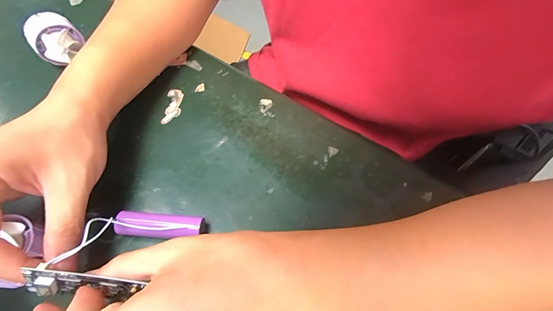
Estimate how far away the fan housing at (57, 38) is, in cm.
29.9
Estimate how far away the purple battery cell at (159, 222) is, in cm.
21.6
